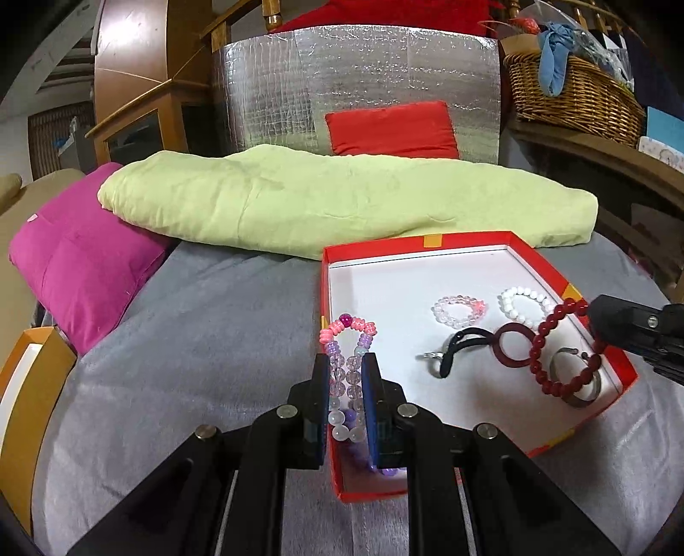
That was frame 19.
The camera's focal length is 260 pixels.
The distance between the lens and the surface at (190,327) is 254 millimeters.
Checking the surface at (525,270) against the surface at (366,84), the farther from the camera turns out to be the surface at (366,84).
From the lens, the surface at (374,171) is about 373 millimeters away.
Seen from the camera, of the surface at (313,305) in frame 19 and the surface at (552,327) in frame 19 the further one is the surface at (313,305) in frame 19.
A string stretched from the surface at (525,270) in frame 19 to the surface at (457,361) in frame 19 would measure 187 millimeters.
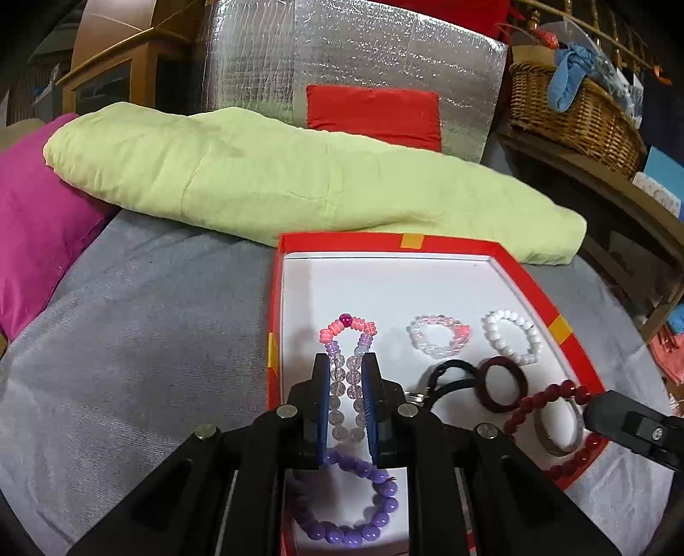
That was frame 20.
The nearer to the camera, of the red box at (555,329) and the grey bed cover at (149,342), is the grey bed cover.
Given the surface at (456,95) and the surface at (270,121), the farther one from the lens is the surface at (456,95).
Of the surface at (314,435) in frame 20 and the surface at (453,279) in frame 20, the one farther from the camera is the surface at (453,279) in frame 20.
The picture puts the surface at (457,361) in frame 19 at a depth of 188 millimeters.
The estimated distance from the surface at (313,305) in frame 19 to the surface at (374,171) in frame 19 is 238 millimeters.
